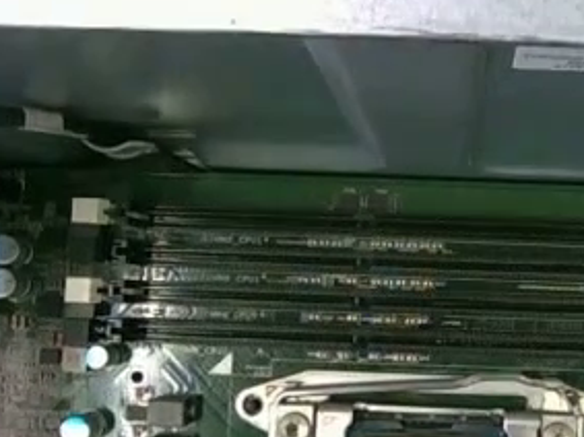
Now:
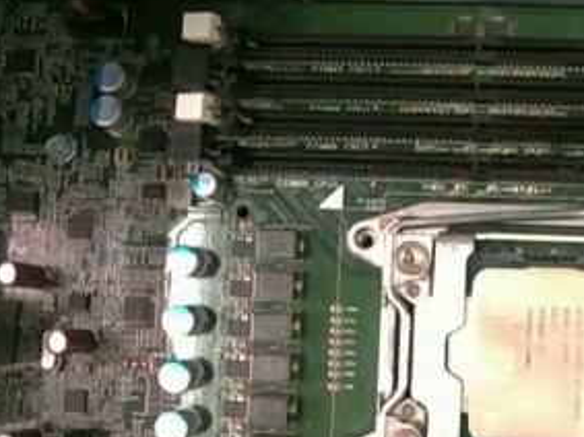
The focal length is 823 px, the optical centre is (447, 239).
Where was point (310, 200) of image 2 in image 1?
[200, 366]
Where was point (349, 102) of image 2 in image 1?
[238, 272]
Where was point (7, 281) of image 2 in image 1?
out of view
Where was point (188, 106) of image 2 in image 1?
[77, 290]
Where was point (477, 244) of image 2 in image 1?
[357, 413]
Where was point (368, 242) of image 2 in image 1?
[255, 408]
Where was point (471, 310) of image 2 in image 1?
out of view
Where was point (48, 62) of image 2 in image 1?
out of view
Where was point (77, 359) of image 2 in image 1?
out of view
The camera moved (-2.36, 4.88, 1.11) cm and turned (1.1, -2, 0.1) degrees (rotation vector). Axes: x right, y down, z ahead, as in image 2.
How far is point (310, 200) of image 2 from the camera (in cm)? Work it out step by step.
Same point in image 1: (200, 366)
Lens distortion: small
Corrected for the turn = (200, 366) rotated by (-1.1, 2, -0.1) degrees = (231, 381)
Shift in y = 381 - 200 = 181 px
Pixels from centre = 381 - 239 = 142 px
Depth = (focal length * move down - pixels from centre * move ahead) / shift = (823 * 4.88 - 142 * 1.11) / 181 = (4016.24 - 157.62) / 181 = 3858.62 / 181 = 21.3 cm
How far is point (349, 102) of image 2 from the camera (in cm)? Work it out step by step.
Same point in image 1: (238, 272)
Lens distortion: small
Corrected for the turn = (238, 272) rotated by (-1.1, 2, -0.1) degrees = (268, 288)
Shift in y = 288 - 102 = 186 px
Pixels from centre = 288 - 239 = 49 px
Depth = (focal length * move down - pixels from centre * move ahead) / shift = (823 * 4.88 - 49 * 1.11) / 186 = (4016.24 - 54.39) / 186 = 3961.85 / 186 = 21.3 cm
